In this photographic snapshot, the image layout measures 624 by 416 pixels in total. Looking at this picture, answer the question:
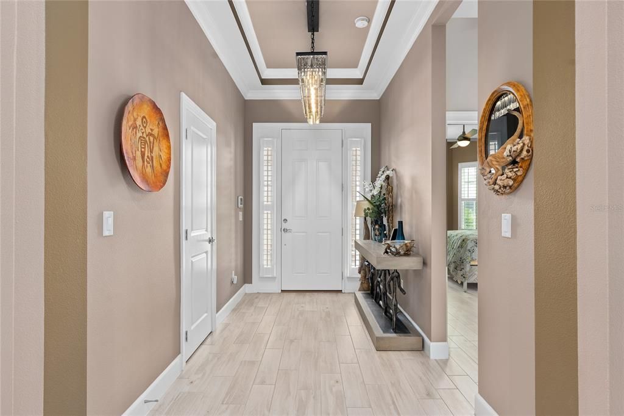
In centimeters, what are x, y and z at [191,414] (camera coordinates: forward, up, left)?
(204, -122, 71)

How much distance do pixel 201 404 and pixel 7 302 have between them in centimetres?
182

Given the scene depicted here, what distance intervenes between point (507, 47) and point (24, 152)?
6.64 ft

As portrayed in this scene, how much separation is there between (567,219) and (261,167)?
421 centimetres

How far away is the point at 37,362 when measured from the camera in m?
0.73

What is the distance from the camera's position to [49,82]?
135cm

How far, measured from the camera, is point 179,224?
2594 millimetres

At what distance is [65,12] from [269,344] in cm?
271

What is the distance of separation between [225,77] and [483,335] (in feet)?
11.6

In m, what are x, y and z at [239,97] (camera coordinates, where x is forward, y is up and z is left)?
(4.77, 1.52, 1.00)

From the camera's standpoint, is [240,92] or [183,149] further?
[240,92]

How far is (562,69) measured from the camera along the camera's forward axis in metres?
1.36

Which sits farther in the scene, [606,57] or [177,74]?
[177,74]

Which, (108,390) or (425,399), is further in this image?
(425,399)

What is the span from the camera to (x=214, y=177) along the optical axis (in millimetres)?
3465

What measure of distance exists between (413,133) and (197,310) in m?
2.60

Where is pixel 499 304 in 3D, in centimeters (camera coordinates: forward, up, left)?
(185, -52, -100)

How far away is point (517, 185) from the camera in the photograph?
1.65 m

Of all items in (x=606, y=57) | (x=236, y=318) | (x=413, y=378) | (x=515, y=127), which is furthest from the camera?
(x=236, y=318)

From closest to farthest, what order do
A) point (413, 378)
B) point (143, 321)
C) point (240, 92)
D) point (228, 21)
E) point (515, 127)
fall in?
point (515, 127), point (143, 321), point (413, 378), point (228, 21), point (240, 92)

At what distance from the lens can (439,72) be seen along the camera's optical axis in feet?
9.43

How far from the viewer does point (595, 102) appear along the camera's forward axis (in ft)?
2.22

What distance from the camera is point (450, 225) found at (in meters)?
8.65
